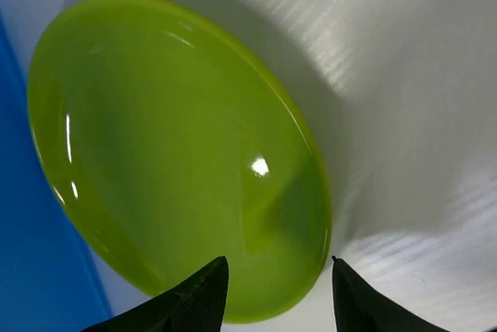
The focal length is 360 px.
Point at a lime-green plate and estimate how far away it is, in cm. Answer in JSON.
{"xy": [179, 155], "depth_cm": 15.8}
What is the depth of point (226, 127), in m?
0.141
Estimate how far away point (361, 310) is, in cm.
9.1
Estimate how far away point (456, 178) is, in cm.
12.3
